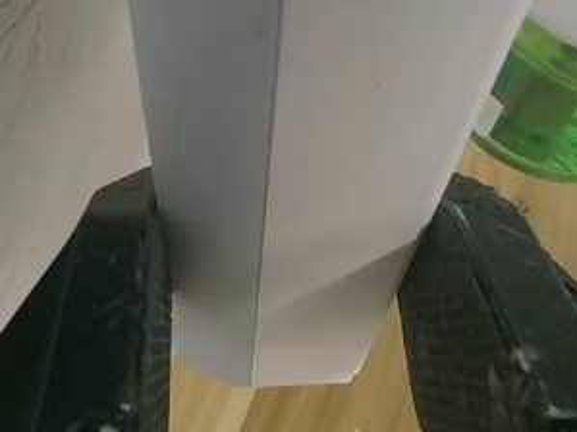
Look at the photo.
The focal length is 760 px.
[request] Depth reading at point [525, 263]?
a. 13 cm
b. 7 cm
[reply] b
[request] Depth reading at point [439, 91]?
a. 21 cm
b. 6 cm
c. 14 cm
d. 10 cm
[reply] b
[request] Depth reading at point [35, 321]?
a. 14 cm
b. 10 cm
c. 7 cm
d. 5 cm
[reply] c
